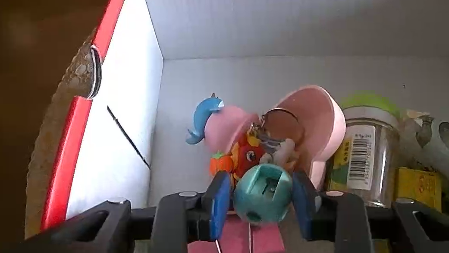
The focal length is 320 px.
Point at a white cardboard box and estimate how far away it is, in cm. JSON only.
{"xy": [246, 21], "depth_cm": 23.9}
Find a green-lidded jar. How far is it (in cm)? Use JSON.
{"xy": [362, 169], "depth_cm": 17.0}
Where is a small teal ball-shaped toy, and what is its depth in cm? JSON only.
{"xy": [263, 191], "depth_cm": 15.6}
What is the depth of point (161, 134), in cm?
23.1
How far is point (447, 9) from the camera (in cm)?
22.7
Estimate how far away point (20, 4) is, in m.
1.138
